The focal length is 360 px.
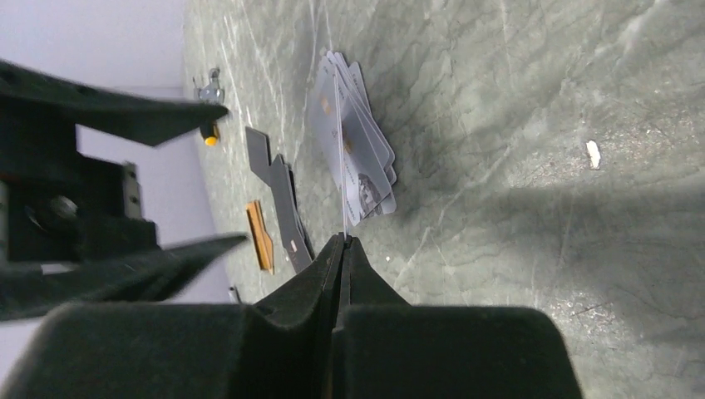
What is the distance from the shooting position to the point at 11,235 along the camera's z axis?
19.0 cm

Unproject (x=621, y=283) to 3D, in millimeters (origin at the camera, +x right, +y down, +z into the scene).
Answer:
(77, 25, 105)

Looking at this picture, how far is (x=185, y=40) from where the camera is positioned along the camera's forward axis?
0.68 metres

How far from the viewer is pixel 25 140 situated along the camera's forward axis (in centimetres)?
20.0

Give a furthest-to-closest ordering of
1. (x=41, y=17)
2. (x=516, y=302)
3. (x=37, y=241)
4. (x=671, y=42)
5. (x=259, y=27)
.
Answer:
1. (x=41, y=17)
2. (x=259, y=27)
3. (x=37, y=241)
4. (x=516, y=302)
5. (x=671, y=42)

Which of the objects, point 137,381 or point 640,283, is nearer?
point 137,381

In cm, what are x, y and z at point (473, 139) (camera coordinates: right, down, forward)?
(4.5, -2.3, 14.1)

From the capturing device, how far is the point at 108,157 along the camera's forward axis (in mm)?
800

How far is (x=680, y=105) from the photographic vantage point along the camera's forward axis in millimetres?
85

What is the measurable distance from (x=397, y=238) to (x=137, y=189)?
0.20 meters

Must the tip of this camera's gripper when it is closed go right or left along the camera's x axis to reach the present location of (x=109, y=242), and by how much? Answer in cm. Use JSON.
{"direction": "left", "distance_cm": 15.2}

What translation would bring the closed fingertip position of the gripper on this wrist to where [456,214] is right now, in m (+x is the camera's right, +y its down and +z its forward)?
(0.048, -0.012, 0.009)

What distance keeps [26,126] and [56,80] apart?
31mm

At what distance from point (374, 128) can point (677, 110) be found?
128 millimetres

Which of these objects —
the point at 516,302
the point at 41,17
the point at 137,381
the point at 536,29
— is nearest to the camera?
the point at 137,381

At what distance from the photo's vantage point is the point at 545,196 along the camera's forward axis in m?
0.12

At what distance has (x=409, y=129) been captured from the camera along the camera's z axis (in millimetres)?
173

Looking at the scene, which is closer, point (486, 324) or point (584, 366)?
point (486, 324)

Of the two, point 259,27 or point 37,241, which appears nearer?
point 37,241

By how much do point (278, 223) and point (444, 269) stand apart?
258 millimetres

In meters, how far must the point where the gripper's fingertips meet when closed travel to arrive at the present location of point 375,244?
0.08

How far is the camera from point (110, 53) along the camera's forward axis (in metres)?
0.69

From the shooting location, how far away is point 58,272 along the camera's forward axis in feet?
0.59

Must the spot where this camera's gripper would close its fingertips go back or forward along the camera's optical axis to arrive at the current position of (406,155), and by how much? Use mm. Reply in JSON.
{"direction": "forward", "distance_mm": 30}

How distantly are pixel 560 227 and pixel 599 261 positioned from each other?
0.048ft

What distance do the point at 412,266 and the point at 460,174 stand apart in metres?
0.06

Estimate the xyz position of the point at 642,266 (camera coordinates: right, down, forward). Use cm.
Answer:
(7.9, 1.9, 9.9)
